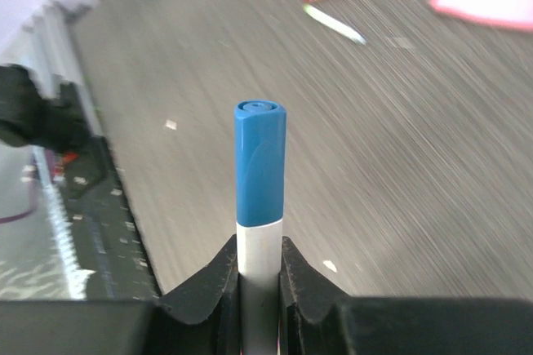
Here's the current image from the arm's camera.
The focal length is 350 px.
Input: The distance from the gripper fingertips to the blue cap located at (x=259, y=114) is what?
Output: 7.7 cm
